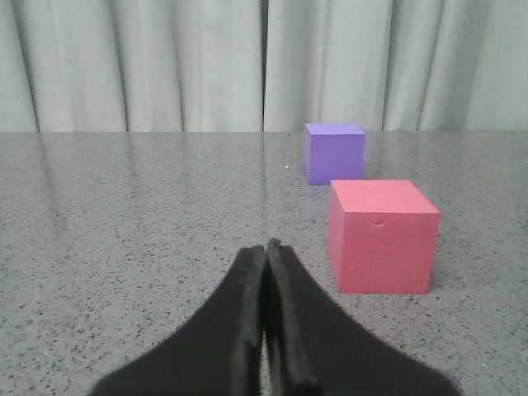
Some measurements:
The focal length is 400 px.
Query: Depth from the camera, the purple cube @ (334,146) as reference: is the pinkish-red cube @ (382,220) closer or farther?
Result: closer
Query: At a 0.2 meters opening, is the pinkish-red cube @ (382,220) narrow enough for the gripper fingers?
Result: Yes.
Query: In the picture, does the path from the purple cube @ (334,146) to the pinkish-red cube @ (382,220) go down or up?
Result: down
